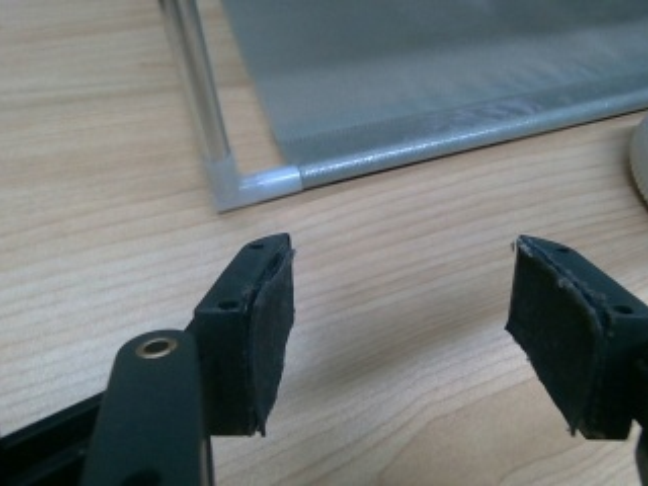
**Question:** For this image, determine the depth of the point at (484,260). Measure in millimetres. Digits only.
**Answer:** 165

**Question:** Range to the point at (59,211)? Measure in millimetres. Digits only.
**Answer:** 180

**Question:** Compute the depth difference, the point at (472,327) minus the point at (256,446). Measure in millimetres. Digits only.
**Answer:** 21

**Question:** The point at (136,246) or the point at (403,357): which one is nearer the camera?
**Answer:** point at (403,357)

**Question:** Tell me how far into the scene the point at (126,229) sits, measured from the camera. Measure in millimetres. Digits only.
**Answer:** 175

